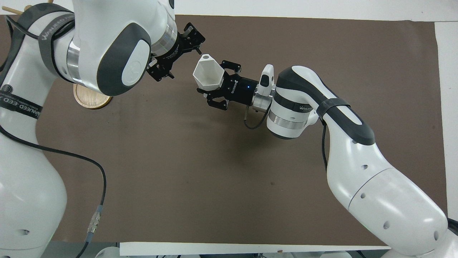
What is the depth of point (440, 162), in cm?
84.5
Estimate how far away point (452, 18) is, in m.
0.89
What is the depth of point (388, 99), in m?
0.87
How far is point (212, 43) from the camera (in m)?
0.88
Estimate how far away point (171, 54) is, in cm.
48.0
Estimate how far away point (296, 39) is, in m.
0.88
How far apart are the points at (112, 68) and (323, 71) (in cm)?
75.1
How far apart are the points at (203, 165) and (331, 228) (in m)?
0.48
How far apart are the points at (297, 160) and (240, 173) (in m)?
0.20
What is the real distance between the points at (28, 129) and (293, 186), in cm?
73.4
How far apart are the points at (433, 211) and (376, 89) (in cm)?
63.0
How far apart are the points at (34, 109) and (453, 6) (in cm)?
129.5
